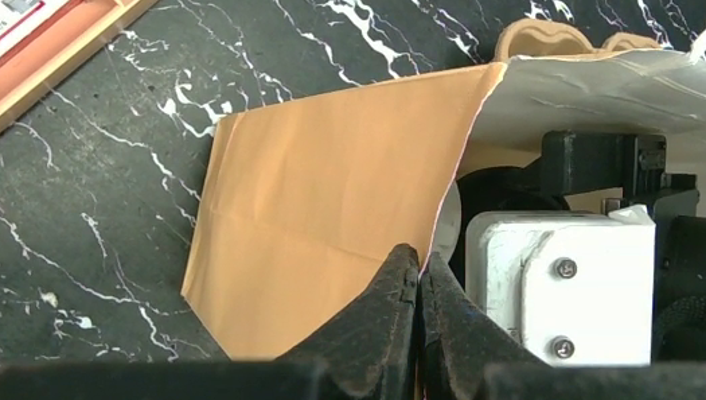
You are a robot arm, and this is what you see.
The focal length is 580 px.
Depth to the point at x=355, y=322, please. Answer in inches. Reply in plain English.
Relative to the camera, the point at x=355, y=322 sits at a depth of 3.7 inches.
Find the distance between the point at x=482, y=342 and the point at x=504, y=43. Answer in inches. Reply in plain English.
The distance separating the point at x=482, y=342 and the point at x=504, y=43 is roughly 15.1 inches.
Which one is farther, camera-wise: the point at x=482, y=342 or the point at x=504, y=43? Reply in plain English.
Given the point at x=482, y=342 and the point at x=504, y=43, the farther one from the lens is the point at x=504, y=43.
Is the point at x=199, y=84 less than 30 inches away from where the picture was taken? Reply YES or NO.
YES
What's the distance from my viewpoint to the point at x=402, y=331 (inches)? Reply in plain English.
In this image, the depth of the point at x=402, y=331 is roughly 3.5 inches.
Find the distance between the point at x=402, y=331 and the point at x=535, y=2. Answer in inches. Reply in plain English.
Going straight from the point at x=402, y=331 to the point at x=535, y=2 covers 19.0 inches.
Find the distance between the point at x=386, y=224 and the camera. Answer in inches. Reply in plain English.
The point at x=386, y=224 sits 6.0 inches from the camera.
